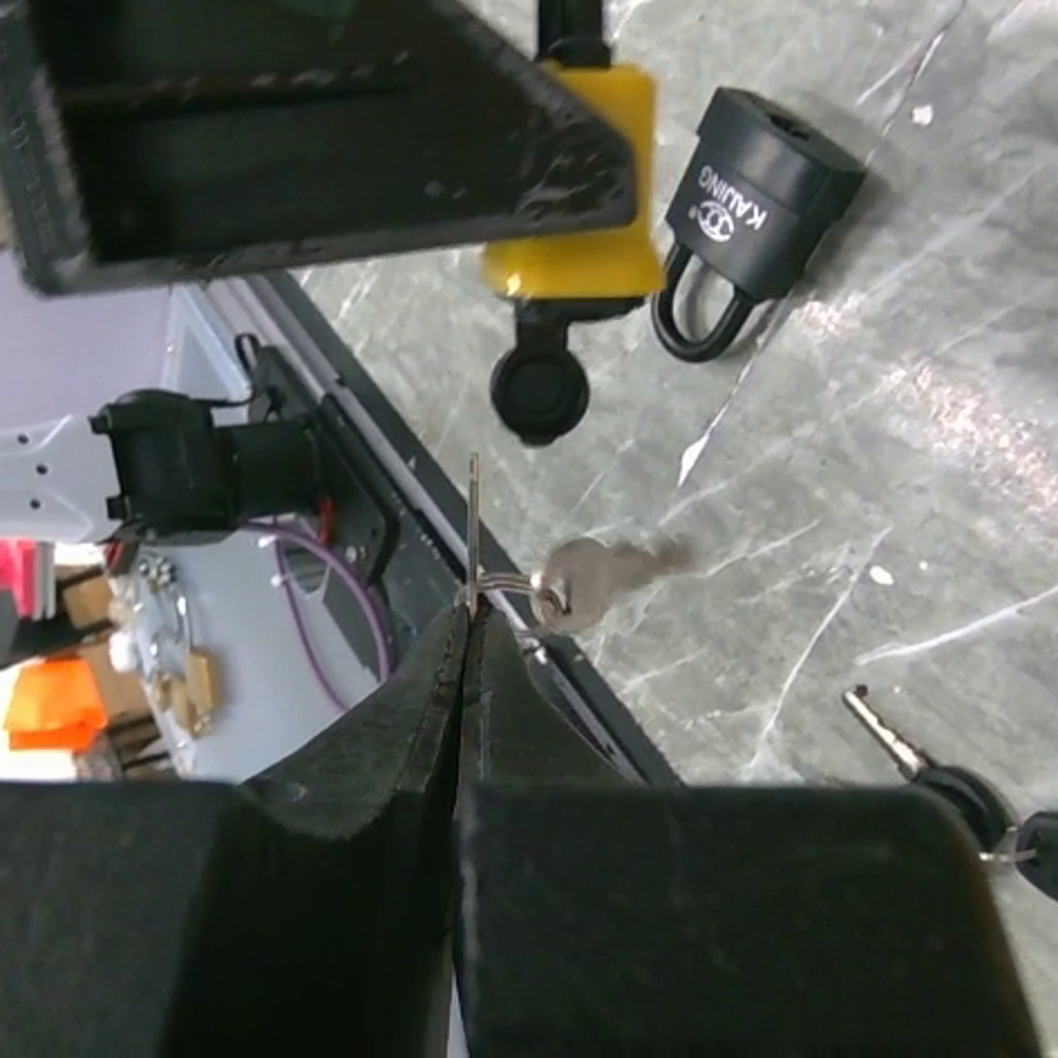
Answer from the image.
Operator: Which is more close to camera, the yellow lock or the black padlock? Reply in plain English.
Robot: The nearer to the camera, of the yellow lock and the black padlock, is the yellow lock.
Operator: Exceeds 26 millimetres in width: the black padlock? True or false?
Robot: True
Operator: Guess the length of the black padlock. Reply in plain English.
Robot: The real-world length of the black padlock comes to approximately 87 millimetres.
Operator: Quick one: depth of the silver key at 589,575? Reply in plain English.
Robot: By my estimate, the silver key at 589,575 is 369 millimetres from the camera.
